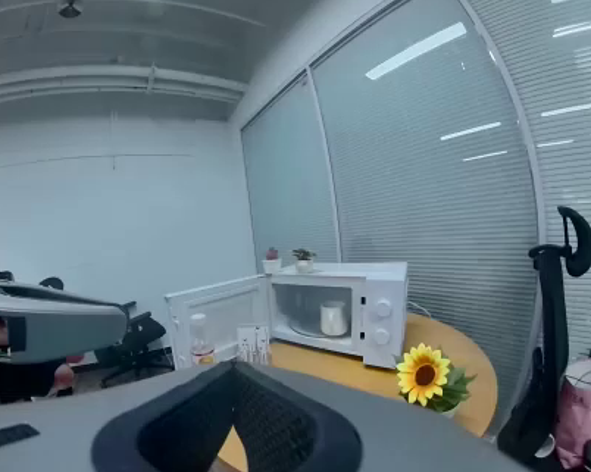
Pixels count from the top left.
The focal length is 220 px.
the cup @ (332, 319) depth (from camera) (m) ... 0.7
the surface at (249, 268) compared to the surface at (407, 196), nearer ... surface at (407, 196)
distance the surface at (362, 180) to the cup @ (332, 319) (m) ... 1.0
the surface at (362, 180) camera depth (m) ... 1.4
